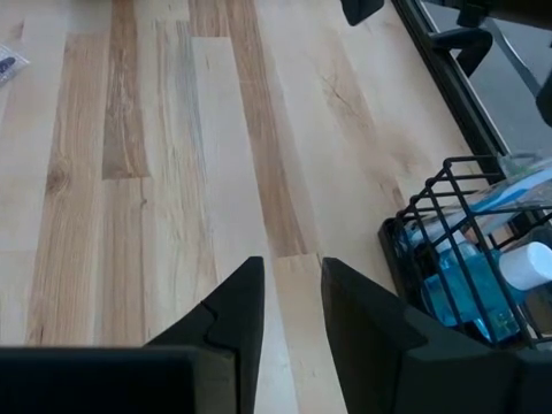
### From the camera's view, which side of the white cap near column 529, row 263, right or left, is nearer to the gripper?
left

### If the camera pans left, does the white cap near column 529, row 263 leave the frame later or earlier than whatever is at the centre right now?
earlier

